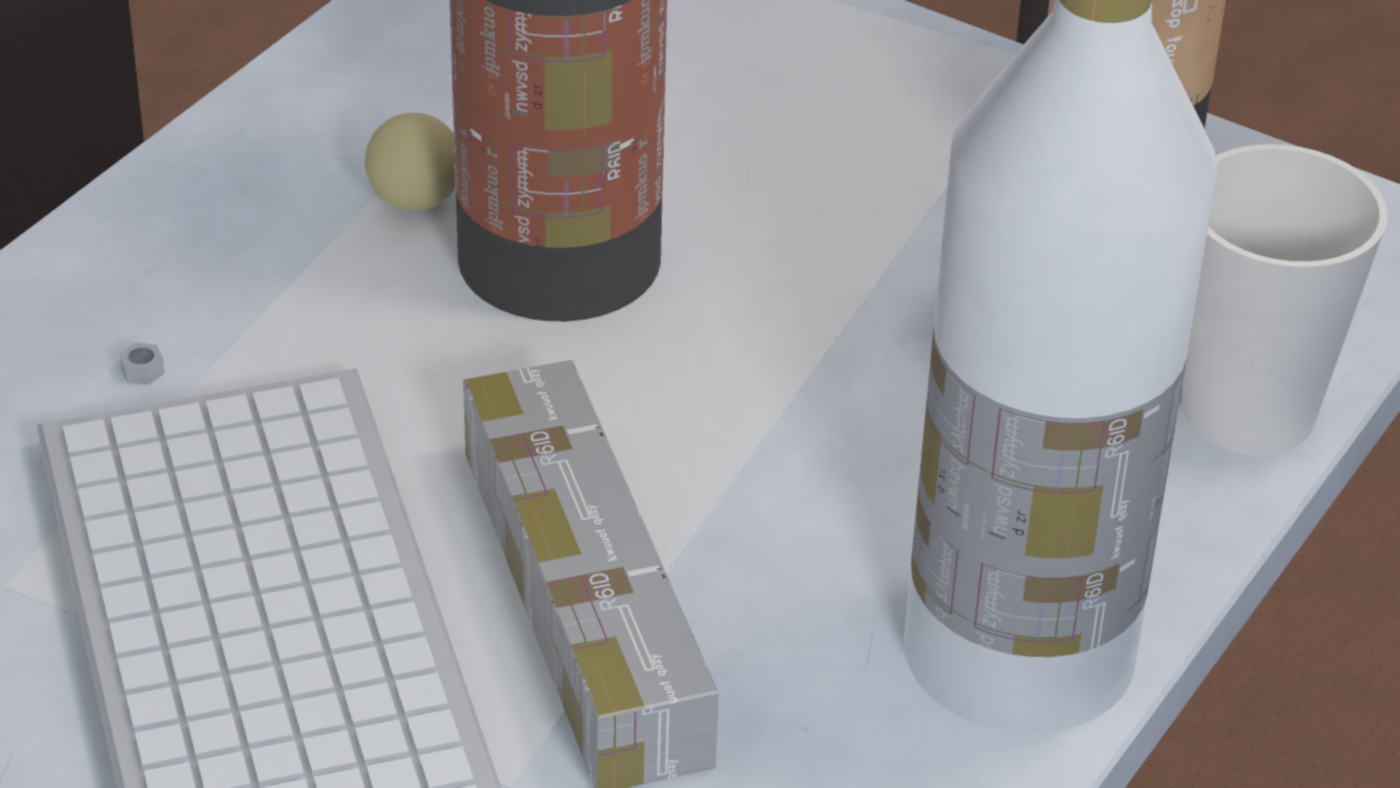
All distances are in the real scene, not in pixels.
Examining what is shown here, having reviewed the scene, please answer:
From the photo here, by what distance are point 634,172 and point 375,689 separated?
0.266 metres

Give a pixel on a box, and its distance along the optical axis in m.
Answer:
[590, 578], 1.174 m

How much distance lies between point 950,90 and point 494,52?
29.3 centimetres

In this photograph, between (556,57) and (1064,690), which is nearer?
(1064,690)

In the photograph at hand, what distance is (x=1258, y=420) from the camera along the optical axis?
1282 millimetres

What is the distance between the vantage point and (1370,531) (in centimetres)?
259.7

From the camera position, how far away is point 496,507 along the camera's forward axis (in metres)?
1.237

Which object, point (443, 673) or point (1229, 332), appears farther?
point (1229, 332)

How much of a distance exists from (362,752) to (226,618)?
8.6cm

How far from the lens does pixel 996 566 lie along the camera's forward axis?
1.127 m

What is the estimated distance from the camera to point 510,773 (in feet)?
3.791

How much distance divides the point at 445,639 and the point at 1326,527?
1.537 meters

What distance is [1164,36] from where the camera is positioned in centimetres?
137.4

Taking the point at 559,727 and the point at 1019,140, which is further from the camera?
the point at 559,727

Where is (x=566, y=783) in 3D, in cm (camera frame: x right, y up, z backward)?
(-4.8, -14.0, -115.3)

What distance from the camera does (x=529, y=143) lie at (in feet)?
4.228

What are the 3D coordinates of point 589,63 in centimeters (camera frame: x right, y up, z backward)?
(-4.4, 13.1, -126.4)

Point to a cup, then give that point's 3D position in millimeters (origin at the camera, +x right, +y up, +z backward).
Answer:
(1275, 306), at (222, 34, -1234)

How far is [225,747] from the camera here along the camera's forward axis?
1139 mm
